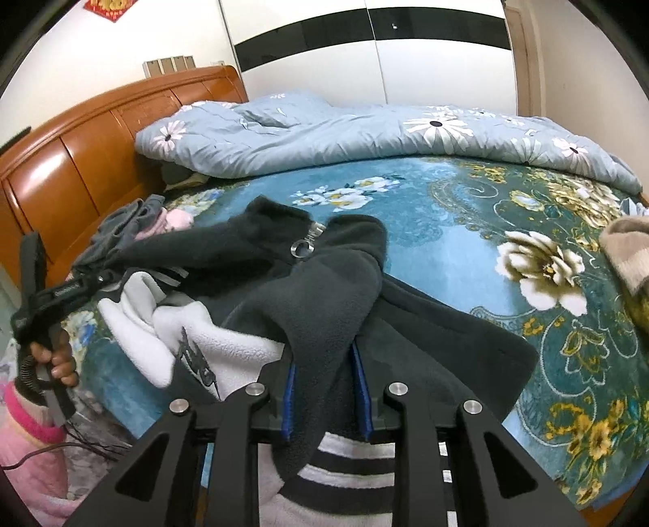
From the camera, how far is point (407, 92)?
1.317 metres

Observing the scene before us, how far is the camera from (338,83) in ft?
4.537

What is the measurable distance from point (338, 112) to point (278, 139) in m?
0.665

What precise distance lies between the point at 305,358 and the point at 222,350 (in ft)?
0.172

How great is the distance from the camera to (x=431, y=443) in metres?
0.052

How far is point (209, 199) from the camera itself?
684mm

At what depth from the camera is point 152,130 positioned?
2.137 feet

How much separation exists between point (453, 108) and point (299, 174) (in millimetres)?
1021

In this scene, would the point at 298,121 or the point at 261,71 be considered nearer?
the point at 298,121

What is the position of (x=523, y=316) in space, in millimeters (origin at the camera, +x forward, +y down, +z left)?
(193, 40, -206)

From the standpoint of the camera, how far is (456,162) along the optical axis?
501 millimetres

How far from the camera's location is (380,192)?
45.3 centimetres

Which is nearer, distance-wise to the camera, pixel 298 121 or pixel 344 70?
pixel 298 121

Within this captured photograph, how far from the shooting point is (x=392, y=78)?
126.9 cm

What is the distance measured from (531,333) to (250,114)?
1140 mm

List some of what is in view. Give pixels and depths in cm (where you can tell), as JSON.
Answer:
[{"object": "wooden headboard", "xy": [81, 162]}, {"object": "blue flowered bedspread", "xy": [446, 243], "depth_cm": 30.3}, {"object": "pale blue quilt", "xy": [365, 129], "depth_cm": 63.3}]

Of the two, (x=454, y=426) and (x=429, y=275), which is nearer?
(x=454, y=426)

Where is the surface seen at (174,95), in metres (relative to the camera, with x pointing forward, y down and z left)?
(0.824, -0.927, 0.758)
